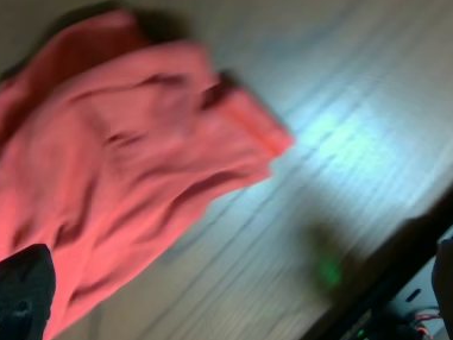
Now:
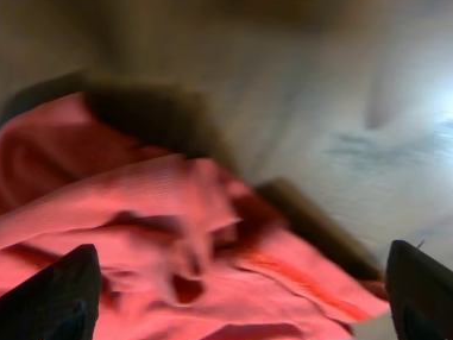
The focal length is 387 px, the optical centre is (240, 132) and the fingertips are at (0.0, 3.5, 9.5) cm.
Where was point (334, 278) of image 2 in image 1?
[263, 123]
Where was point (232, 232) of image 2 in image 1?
[211, 95]
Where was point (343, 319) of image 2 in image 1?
[268, 152]
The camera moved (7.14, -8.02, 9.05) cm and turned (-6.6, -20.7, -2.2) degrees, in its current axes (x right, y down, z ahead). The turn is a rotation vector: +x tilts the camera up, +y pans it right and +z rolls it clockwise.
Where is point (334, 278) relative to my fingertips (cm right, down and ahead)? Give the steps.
Match in image 1: (263, 123)
Lens distortion: small
Corrected for the turn = (263, 123) rotated by (6.6, 20.7, 2.2) degrees = (416, 78)
Disparity in y = 78 - 278 = -200 px
Pixels from centre = 78 - 132 = -54 px
Depth = (focal length · move down - pixels from centre · move ahead) / disparity = (387 · (-8.02) - (-54) · 9.05) / (-200) = (-3103.74 - (-488.7)) / (-200) = -2615.04 / (-200) = 13.1 cm
Right of the camera = (x - centre x) · depth / focal length = (334 - 240) · 13.1 / 387 = 3.2 cm
Down from the camera = (y - centre y) · depth / focal length = (278 - 132) · 13.1 / 387 = 4.9 cm
Offset = (right, down, depth) - fingertips = (3.2, 4.9, 13.1) - (0.0, 3.5, 9.5) = (3.2, 1.4, 3.6) cm
Between the fingers? no
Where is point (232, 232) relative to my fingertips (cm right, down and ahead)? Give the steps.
Match in image 1: (211, 95)
Lens distortion: small
Corrected for the turn = (211, 95) rotated by (6.6, 20.7, 2.2) degrees = (357, 48)
Disparity in y = 48 - 232 = -184 px
Pixels from centre = 48 - 132 = -84 px
Depth = (focal length · move down - pixels from centre · move ahead) / disparity = (387 · (-8.02) - (-84) · 9.05) / (-184) = (-3103.74 - (-760.2)) / (-184) = -2343.54 / (-184) = 12.7 cm
Right of the camera = (x - centre x) · depth / focal length = (232 - 240) · 12.7 / 387 = -0.3 cm
Down from the camera = (y - centre y) · depth / focal length = (232 - 132) · 12.7 / 387 = 3.3 cm
Offset = (right, down, depth) - fingertips = (-0.3, 3.3, 12.7) - (0.0, 3.5, 9.5) = (-0.3, -0.2, 3.2) cm
Between the fingers? no
